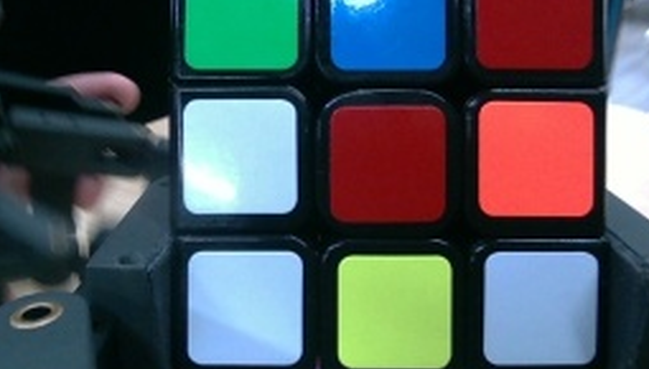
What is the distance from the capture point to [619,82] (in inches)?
84.15

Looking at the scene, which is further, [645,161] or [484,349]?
[645,161]

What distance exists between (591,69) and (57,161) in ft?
0.615

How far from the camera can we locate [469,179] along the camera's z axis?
7.7 cm

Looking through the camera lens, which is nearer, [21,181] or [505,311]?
[505,311]

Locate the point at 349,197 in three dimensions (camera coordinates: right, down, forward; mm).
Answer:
(4, 2, 76)

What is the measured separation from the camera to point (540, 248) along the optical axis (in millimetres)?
78

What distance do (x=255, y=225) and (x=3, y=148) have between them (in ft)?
0.498

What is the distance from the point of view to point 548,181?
3.03 inches

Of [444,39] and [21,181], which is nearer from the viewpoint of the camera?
[444,39]

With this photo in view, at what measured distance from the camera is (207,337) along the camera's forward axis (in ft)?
0.255

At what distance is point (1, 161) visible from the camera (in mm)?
191

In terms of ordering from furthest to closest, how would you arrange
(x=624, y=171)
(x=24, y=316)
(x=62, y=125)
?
(x=624, y=171), (x=62, y=125), (x=24, y=316)

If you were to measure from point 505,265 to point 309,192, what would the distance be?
0.030m

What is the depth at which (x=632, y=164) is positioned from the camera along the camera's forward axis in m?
0.404

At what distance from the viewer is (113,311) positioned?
0.234 feet

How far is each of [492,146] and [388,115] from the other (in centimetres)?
1.5

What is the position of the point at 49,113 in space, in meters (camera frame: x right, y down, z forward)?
(-0.103, -0.027, 0.207)

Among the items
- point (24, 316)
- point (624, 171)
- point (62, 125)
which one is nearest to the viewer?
point (24, 316)

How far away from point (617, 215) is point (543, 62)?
0.094 ft

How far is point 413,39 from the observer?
7.4cm

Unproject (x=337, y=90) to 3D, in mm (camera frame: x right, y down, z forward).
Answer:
(2, -13, 76)
